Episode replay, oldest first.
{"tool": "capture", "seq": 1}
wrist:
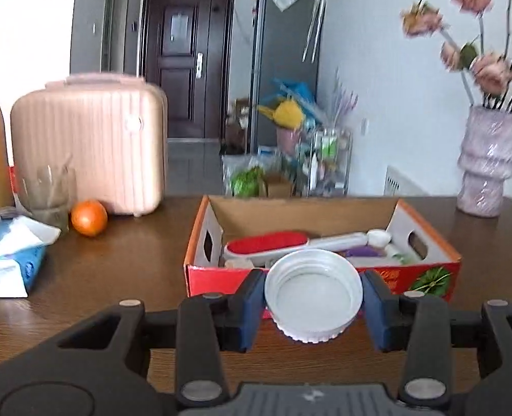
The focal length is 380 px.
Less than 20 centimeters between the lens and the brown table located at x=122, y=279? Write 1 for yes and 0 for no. 0
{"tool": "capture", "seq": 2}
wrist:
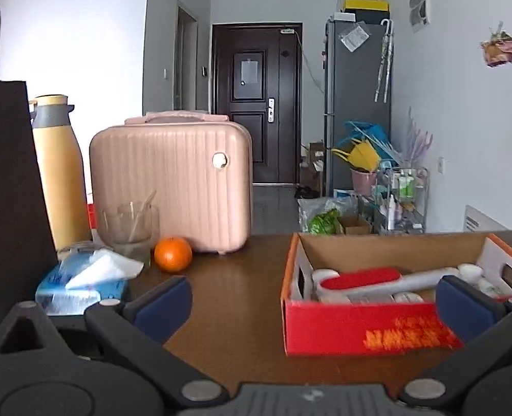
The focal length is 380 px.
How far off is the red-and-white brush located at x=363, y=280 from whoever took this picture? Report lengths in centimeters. 51.9 centimeters
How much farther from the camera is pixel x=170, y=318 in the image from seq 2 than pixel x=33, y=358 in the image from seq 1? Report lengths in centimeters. 6.3 centimeters
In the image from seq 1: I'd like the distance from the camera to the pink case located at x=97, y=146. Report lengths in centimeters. 63.7 centimeters
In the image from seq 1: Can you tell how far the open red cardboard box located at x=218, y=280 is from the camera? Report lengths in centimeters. 41.1 centimeters
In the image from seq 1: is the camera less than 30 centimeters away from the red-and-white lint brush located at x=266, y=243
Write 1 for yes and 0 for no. 0
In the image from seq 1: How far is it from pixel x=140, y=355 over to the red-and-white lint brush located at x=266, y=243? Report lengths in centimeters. 47.4 centimeters
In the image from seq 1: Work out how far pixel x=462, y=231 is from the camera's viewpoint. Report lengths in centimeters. 68.6 centimeters
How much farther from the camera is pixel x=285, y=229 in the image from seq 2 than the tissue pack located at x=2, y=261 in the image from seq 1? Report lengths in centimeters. 298.0 centimeters
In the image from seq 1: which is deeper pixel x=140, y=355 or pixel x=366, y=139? pixel x=366, y=139
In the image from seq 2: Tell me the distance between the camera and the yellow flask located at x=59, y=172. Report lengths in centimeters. 69.3 centimeters
